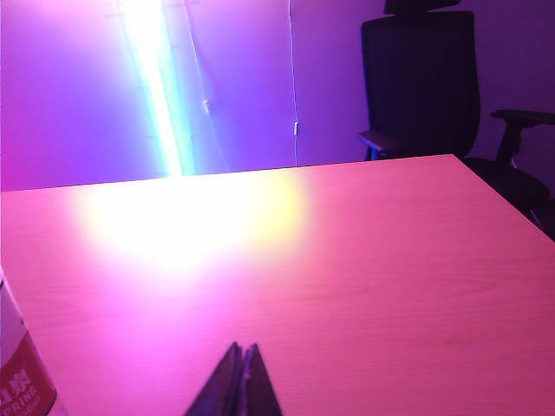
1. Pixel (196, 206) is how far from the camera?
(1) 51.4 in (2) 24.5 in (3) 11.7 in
(2)
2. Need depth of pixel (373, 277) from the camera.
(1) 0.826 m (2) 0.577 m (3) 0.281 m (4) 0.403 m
(4)
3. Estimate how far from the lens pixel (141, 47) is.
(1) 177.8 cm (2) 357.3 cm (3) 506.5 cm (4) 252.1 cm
(1)
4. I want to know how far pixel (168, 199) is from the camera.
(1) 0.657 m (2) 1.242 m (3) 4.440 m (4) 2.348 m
(1)
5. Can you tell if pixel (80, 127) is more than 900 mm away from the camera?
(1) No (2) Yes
(2)
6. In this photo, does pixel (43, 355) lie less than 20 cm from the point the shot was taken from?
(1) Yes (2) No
(2)
